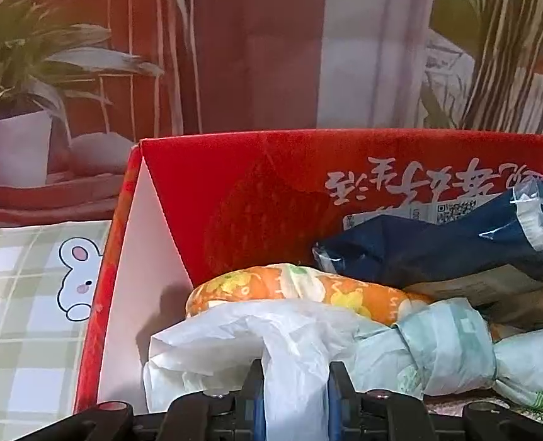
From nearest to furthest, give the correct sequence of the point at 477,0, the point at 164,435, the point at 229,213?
the point at 164,435 → the point at 229,213 → the point at 477,0

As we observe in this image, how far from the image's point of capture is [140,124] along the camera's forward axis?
423 mm

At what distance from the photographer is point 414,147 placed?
0.733 feet

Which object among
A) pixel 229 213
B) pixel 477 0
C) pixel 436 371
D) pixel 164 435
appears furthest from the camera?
pixel 477 0

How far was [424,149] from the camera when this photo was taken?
0.224 m

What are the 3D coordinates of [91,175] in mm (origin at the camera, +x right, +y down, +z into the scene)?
(-182, -48, 455)

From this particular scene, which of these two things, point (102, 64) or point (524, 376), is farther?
point (102, 64)

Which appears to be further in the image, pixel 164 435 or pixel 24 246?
pixel 24 246

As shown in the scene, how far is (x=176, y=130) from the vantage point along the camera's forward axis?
0.430 m

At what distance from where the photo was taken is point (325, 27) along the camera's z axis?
369mm

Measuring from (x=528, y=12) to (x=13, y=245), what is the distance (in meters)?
0.483

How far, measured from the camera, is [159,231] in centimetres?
21.6

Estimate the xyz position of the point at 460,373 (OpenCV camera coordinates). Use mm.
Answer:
(71, 57, 163)

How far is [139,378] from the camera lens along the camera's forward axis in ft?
0.492

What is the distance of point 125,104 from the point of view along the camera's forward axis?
40.9 cm

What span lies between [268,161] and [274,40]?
7.71 inches

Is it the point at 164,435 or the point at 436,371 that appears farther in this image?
the point at 436,371

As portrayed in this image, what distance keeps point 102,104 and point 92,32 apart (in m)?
0.071

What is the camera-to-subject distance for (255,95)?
1.341 feet

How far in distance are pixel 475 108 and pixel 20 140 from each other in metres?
0.444

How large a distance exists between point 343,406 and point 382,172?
0.151 metres

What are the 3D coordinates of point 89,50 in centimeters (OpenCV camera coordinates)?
(-15.9, -15.0, 37.3)

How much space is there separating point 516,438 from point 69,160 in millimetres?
456
